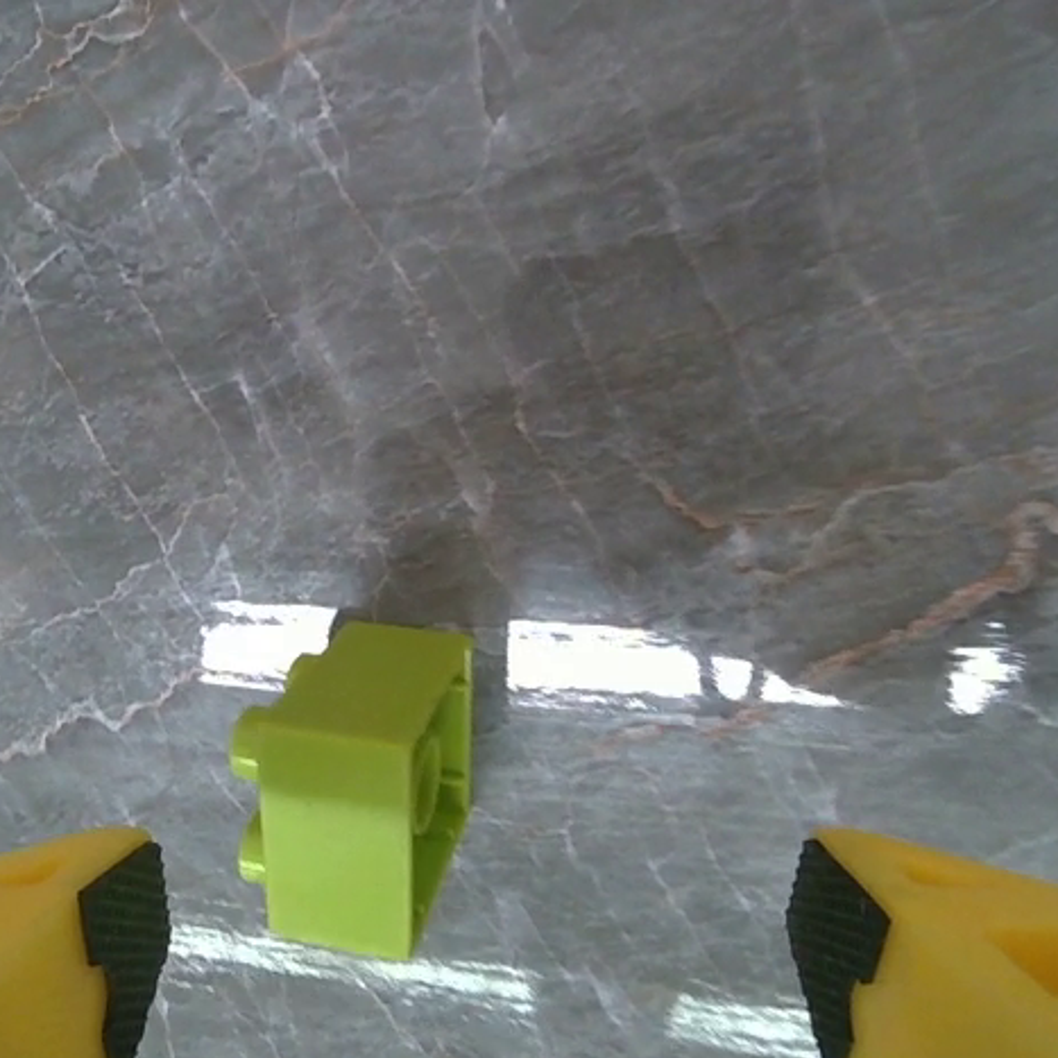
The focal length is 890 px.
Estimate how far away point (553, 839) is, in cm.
13.5
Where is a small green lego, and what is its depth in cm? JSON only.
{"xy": [356, 760], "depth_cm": 10.1}
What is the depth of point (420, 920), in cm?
11.3
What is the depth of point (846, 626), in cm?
11.5
